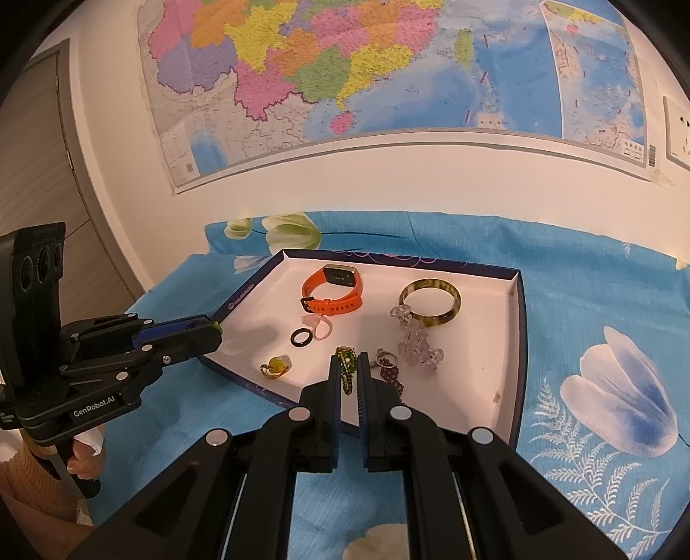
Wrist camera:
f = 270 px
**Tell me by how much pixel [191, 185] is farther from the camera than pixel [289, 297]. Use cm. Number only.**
18.9

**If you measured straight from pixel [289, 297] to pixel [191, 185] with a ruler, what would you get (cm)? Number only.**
43.7

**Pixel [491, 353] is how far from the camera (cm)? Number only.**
19.4

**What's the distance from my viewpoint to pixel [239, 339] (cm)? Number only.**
27.2

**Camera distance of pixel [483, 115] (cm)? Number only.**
21.3

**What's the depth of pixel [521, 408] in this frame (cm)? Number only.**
12.6

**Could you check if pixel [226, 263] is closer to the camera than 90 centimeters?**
yep

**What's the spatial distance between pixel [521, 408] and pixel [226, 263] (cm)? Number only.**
46.3

